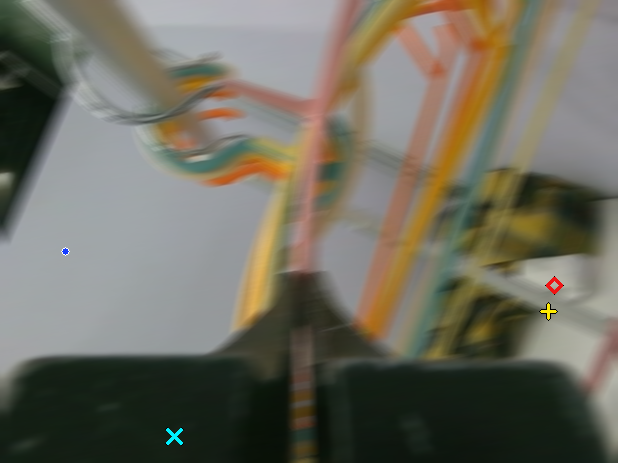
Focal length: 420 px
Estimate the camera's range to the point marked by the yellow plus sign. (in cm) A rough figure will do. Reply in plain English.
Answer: Close to 48 centimetres.
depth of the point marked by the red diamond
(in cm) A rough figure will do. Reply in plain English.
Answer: Estimated at 61 centimetres.
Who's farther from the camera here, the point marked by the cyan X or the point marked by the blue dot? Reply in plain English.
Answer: The point marked by the blue dot is more distant.
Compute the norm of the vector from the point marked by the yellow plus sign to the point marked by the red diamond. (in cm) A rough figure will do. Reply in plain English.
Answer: Estimated: 15 centimetres.
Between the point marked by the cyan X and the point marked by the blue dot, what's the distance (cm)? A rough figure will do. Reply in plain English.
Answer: 92 centimetres or so.
